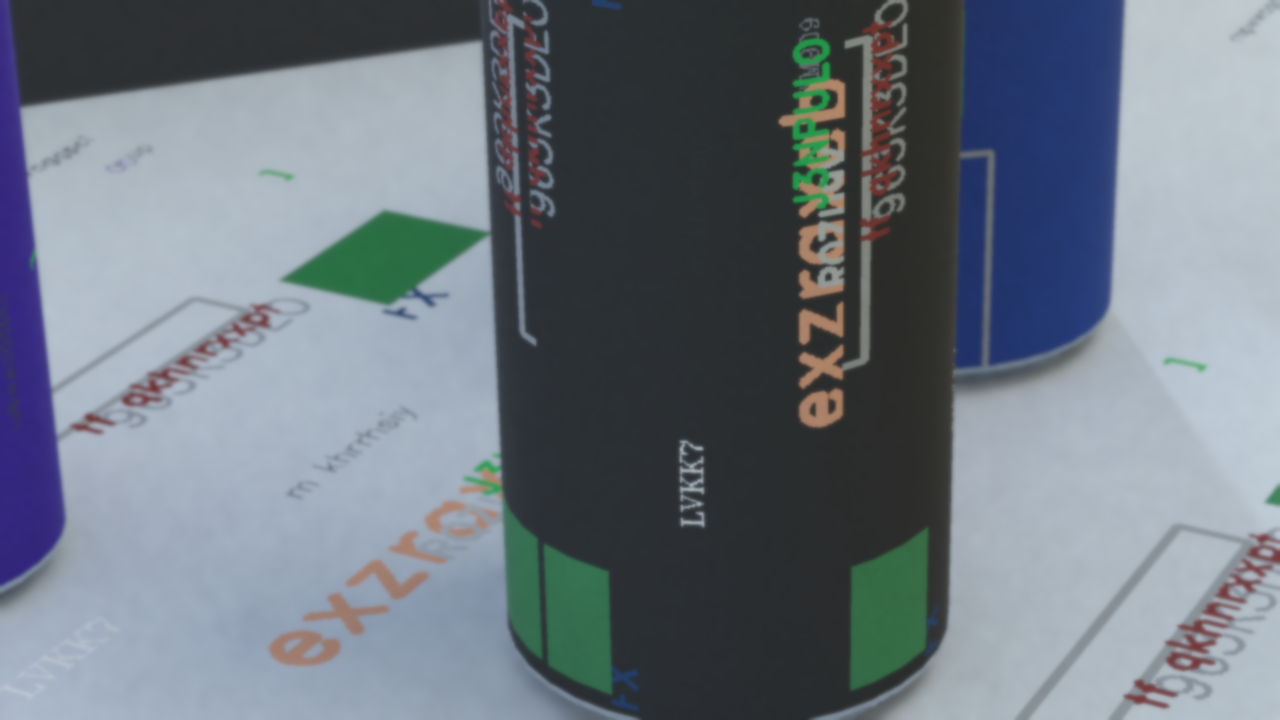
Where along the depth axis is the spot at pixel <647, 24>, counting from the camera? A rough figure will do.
0.42 m
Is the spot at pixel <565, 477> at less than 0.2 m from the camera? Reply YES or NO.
NO
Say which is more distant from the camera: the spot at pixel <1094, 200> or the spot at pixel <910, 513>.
the spot at pixel <1094, 200>
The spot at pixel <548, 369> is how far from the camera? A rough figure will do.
0.45 m
